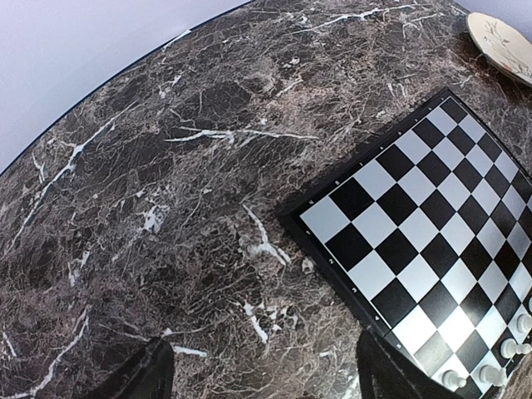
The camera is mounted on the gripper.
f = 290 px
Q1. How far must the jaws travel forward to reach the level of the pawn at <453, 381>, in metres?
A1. 0.032 metres

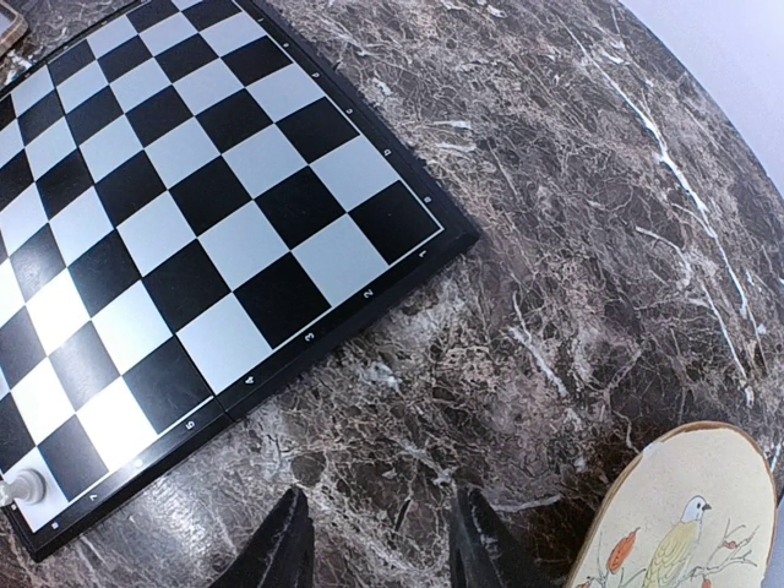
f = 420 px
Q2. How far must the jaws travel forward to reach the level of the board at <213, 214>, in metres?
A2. 0.118 metres

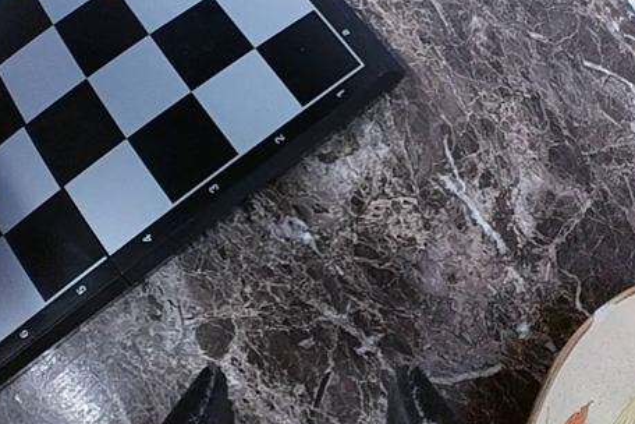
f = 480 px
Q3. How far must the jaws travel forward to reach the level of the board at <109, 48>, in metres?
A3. 0.120 metres

